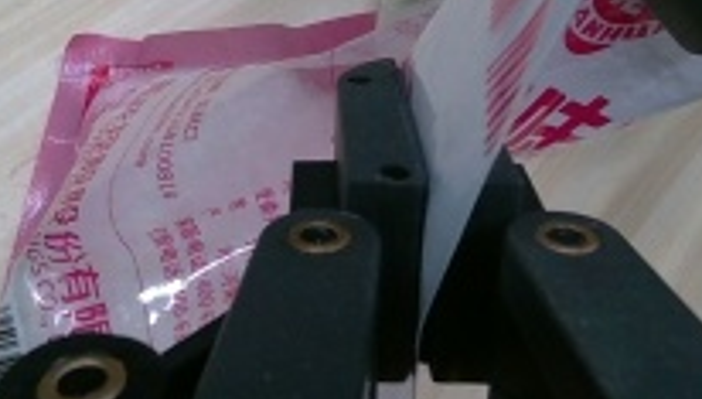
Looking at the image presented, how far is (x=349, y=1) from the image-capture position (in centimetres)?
25.4

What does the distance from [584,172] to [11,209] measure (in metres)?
0.173

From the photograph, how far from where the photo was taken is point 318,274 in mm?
70

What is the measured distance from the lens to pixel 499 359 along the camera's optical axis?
0.081 metres

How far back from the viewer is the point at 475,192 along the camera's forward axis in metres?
0.081

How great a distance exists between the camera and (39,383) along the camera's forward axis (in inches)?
2.34

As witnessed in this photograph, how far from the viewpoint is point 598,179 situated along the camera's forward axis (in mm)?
244

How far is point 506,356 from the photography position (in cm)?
7.9

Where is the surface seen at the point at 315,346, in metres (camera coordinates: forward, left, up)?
(0.061, 0.003, -0.012)

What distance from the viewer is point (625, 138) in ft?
0.837

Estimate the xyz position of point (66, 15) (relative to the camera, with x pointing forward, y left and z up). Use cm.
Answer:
(22.3, 8.8, 5.7)

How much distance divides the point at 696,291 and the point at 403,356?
179 mm

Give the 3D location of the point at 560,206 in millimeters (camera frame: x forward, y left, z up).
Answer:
(235, -66, -2)

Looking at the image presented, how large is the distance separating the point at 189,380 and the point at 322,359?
15 millimetres

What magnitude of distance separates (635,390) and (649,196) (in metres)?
0.207

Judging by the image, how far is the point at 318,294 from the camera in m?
0.067

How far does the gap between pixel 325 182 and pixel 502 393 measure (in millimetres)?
32
